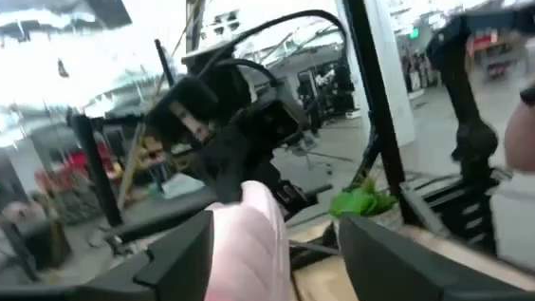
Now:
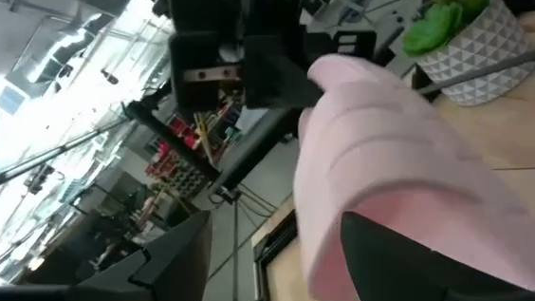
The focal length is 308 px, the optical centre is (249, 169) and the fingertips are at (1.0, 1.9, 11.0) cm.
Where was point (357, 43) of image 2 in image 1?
[292, 199]
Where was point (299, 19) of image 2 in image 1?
[273, 150]
